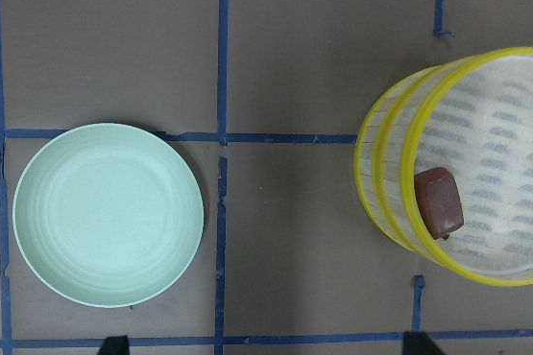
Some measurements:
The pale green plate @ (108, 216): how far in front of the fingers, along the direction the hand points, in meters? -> 0.340
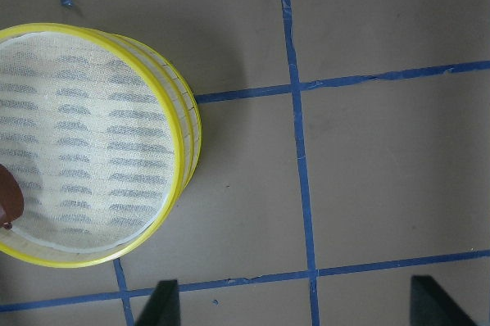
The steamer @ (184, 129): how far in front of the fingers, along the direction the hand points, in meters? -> 0.199
